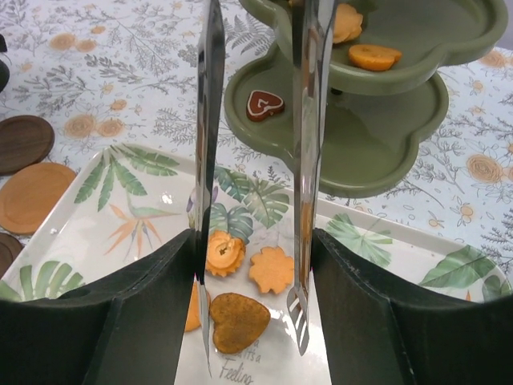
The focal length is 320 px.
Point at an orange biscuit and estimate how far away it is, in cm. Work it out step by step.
Position in the image: (271, 270)
Endpoints: (271, 247), (271, 289)
Size in pixels = 289 - 247 = 42 px
Physical size ≈ 3.9 cm
Depth = focal length * physical size / size in pixels = 320 * 3.9 / 42 = 29.7 cm
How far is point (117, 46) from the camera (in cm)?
47.3
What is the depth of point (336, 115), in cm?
39.6
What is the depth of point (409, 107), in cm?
39.6
